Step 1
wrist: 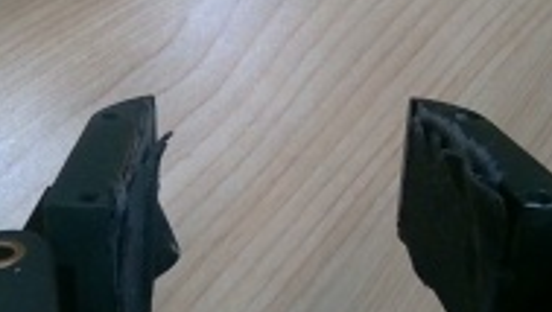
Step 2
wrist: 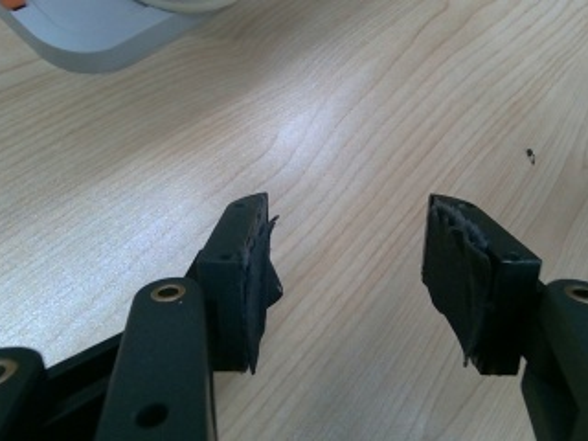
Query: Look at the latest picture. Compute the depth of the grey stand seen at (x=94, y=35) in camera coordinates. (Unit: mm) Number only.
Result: 156
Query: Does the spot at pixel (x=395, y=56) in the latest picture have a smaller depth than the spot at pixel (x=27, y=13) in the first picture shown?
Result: No
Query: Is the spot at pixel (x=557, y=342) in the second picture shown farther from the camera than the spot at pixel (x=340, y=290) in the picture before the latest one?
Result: No
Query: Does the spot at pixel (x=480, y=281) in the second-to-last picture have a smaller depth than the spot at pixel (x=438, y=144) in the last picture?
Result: Yes
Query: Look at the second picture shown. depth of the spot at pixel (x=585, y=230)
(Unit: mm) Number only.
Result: 211
